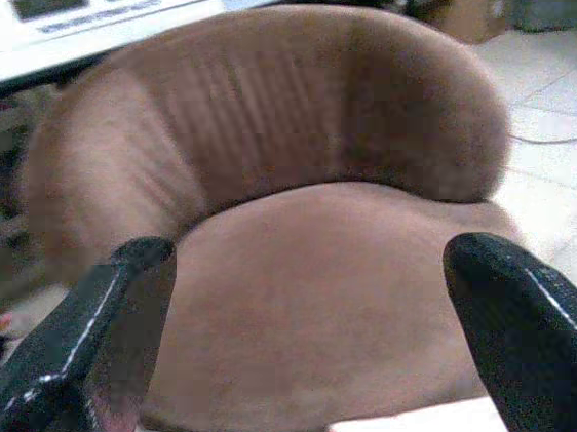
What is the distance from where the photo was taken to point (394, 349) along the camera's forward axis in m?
0.57

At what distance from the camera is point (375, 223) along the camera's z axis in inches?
30.19

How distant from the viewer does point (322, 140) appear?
35.27 inches

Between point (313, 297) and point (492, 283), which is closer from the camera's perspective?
point (492, 283)

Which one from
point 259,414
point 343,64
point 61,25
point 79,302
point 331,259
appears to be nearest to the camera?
point 79,302

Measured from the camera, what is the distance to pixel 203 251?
0.79 m

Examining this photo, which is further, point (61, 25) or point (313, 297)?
point (61, 25)

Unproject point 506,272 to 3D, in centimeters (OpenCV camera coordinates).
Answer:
(4.2, 1.1, 8.0)

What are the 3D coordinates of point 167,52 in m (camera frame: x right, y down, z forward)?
(-0.242, -0.326, 0.823)

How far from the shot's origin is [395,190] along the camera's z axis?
877mm

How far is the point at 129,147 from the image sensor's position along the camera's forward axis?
0.75m

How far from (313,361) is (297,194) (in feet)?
1.37

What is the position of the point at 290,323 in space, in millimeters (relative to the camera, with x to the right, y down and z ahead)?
(2, 157, 606)

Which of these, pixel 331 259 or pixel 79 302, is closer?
pixel 79 302

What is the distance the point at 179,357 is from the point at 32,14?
48.86 inches

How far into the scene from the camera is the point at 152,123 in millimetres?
791

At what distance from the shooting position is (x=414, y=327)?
590 millimetres

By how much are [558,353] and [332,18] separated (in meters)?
0.92

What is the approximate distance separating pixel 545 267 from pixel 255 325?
561 millimetres

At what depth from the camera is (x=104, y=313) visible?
0.214 feet

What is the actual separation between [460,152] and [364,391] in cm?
46.3

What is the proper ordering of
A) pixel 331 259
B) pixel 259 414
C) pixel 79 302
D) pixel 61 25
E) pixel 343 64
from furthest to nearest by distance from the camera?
pixel 61 25 > pixel 343 64 > pixel 331 259 > pixel 259 414 > pixel 79 302

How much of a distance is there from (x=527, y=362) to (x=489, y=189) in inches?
32.13
